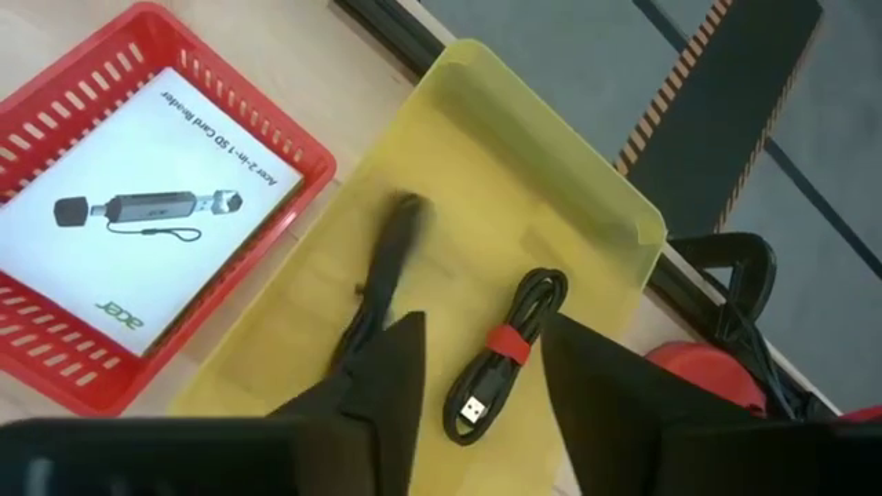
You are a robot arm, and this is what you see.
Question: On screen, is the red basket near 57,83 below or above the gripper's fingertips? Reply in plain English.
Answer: The red basket near 57,83 appears above the gripper's fingertips in the camera image.

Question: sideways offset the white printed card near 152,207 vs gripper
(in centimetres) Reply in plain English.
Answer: It comes to 15.1 centimetres to the left.

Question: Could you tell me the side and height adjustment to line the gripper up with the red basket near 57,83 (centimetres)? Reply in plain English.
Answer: Translate 17.6 centimetres to the left and 5.6 centimetres up.

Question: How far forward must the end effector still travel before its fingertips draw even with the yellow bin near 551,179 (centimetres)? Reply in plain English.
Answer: The yellow bin near 551,179 is 22.3 centimetres ahead.

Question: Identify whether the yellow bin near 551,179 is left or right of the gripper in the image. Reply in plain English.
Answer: Right, judging by the image.

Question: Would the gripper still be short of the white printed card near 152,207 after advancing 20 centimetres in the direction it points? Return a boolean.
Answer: False

